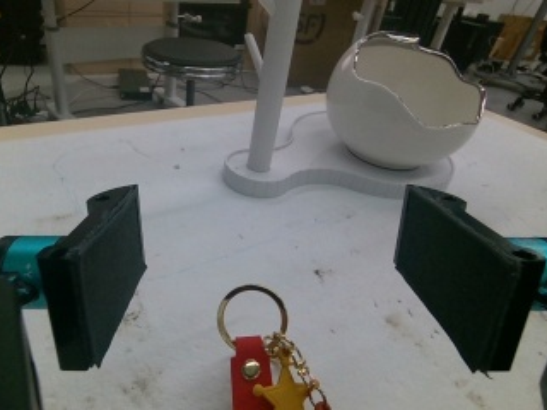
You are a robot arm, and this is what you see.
How far off is the point at (84, 132) from whoever took this picture? Answer in cm.
=> Approximately 34.3 cm.
Looking at this photo, what's the depth of the point at (337, 52)? Answer in cm.
=> Approximately 275.4 cm.
From the camera's point of view, is the gold star charm at (288, 388) more than 6 cm away?
=> Yes.
depth check: the point at (159, 188) vs the point at (522, 35), which is farther
=> The point at (522, 35).
whether the point at (433, 152) is farther from the viewer than the point at (192, 325)
=> Yes.
Please tell me the depth of the point at (190, 168) as seen from the camera. Answer in cm.
=> Approximately 32.4 cm.
Give me the direct distance from the gold star charm at (288, 388) to the point at (190, 168). Answer in cm.
=> Approximately 22.5 cm.
